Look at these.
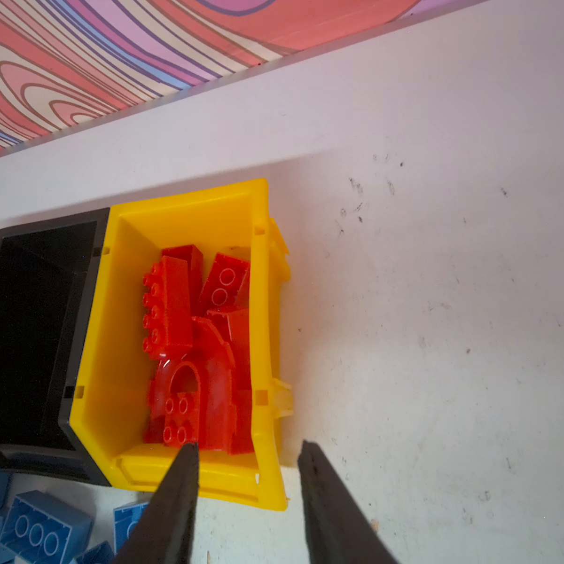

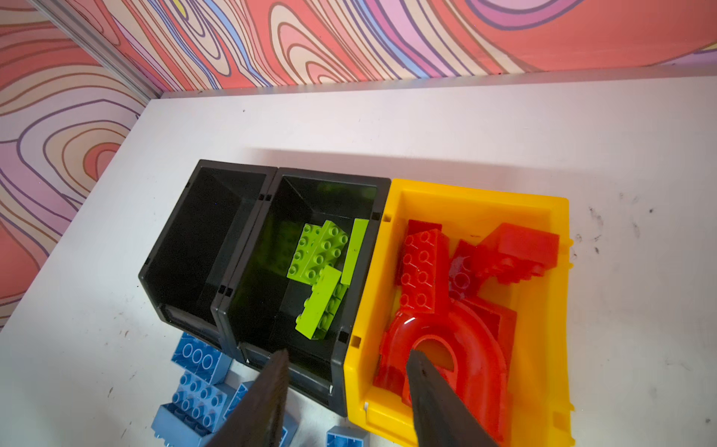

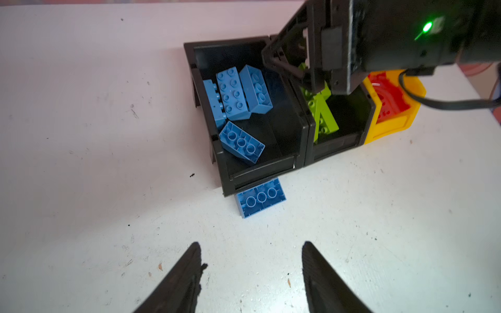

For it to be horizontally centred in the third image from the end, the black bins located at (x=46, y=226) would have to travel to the right.
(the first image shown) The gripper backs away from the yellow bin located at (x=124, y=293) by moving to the right.
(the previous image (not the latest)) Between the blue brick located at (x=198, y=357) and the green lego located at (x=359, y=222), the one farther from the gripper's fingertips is the blue brick.
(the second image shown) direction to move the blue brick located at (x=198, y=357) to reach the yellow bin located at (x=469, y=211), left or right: right
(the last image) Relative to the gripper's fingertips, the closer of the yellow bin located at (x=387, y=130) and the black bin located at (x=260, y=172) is the black bin.
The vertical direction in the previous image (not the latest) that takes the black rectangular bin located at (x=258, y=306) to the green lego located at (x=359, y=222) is up.
